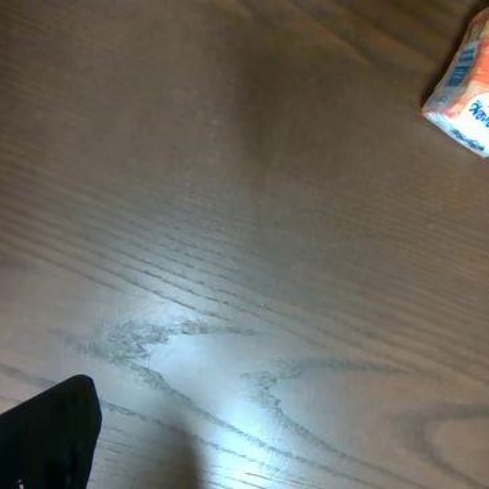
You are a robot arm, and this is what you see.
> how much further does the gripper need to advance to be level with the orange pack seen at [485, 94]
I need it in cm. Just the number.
18.7
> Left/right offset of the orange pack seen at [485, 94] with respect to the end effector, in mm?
101 to the right
